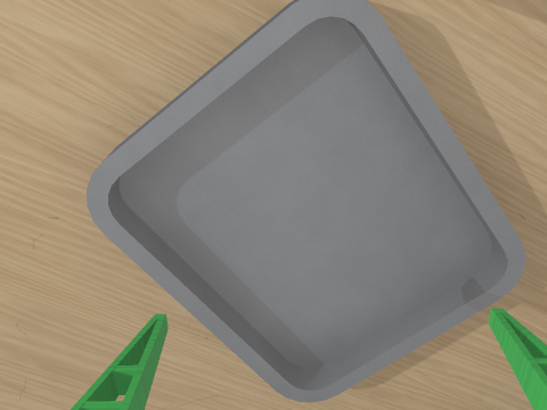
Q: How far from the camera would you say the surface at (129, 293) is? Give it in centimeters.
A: 21.4 cm.
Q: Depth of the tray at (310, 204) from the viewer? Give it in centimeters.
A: 19.4 cm.
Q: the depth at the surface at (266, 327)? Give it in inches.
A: 8.7 in.
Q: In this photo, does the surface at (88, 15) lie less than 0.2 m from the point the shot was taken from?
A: Yes.
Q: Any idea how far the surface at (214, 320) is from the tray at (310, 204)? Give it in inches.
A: 2.5 in.
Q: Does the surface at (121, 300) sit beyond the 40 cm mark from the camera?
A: No.
